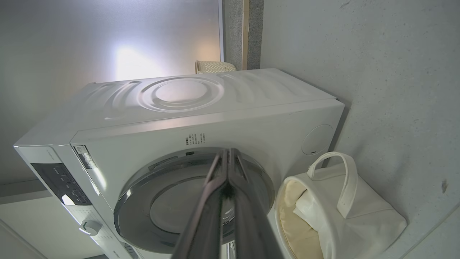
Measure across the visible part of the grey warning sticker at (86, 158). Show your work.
Actual size ≈ 6.4 cm
Edge pixels: (78, 145), (92, 168)
Apparent size = √((92 − 78)² + (168 − 145)²) = 27 px
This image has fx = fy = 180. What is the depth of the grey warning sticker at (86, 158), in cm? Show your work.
Distance from the camera = focal length × actual size ÷ apparent size = 180 × 6.4 ÷ 27 = 42.7 cm
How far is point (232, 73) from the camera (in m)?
0.81
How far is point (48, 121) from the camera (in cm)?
44.7
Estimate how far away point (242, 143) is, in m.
0.49
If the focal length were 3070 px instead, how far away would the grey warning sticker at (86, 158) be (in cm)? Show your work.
Distance from the camera = focal length × actual size ÷ apparent size = 3070 × 6.4 ÷ 27 = 727.7 cm
